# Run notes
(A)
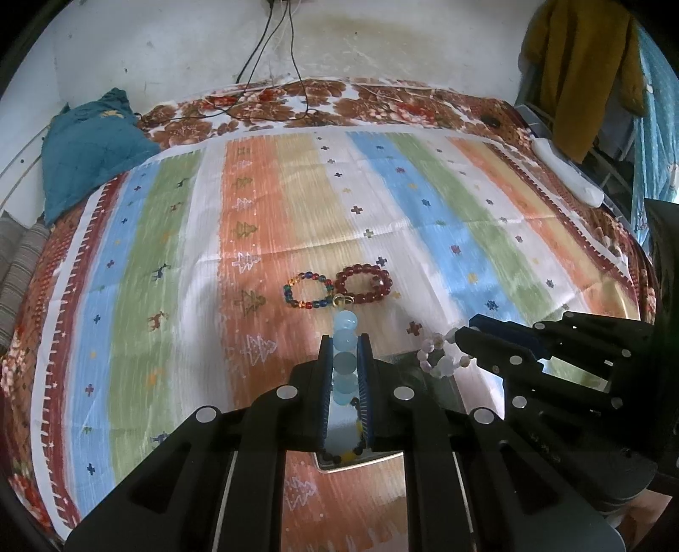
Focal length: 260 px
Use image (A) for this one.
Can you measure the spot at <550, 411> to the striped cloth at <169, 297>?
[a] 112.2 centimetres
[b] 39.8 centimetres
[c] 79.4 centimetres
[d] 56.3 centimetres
b

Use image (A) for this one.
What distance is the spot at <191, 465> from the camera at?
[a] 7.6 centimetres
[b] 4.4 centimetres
b

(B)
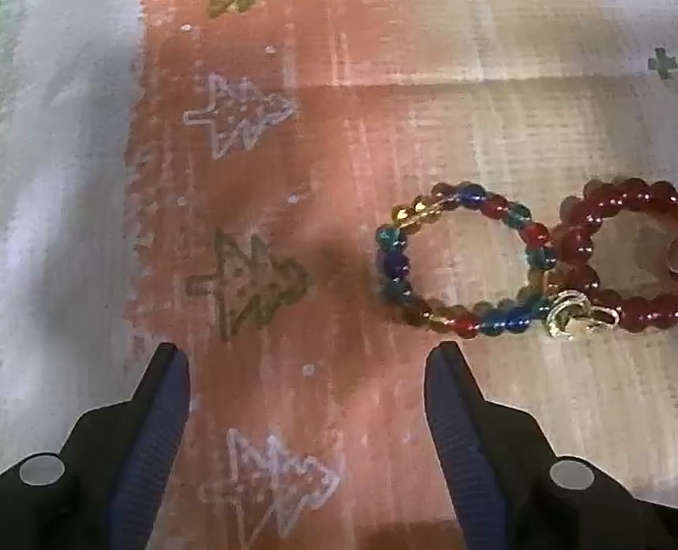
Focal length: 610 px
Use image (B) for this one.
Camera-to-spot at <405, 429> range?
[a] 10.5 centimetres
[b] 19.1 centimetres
b

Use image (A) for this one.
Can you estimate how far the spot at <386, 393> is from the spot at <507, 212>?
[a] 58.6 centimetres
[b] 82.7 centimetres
a

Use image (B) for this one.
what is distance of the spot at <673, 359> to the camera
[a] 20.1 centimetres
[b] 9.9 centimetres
a

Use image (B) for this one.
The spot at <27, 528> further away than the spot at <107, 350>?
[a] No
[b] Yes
a

